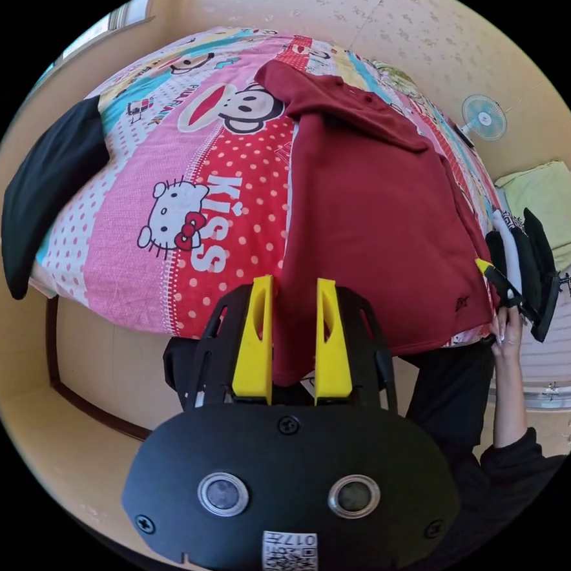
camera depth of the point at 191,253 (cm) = 16.6
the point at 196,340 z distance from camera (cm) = 19.1
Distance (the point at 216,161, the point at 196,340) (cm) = 21.6
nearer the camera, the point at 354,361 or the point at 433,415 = point at 354,361
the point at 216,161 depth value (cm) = 18.7
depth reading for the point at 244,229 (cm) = 17.8
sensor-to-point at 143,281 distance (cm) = 15.6
